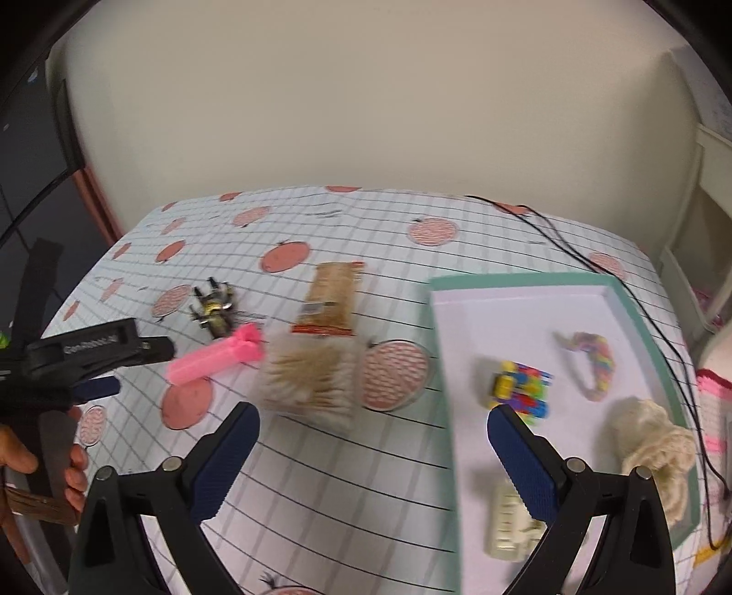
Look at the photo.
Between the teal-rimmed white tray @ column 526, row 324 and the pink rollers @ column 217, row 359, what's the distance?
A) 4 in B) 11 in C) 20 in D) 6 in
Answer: B
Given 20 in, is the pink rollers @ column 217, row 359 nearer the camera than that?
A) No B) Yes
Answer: B
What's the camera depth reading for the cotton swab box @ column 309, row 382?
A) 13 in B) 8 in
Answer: B
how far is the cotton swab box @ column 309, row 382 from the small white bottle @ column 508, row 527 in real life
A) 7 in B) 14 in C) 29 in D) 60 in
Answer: A
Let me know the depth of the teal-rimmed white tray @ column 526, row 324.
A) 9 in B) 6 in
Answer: A
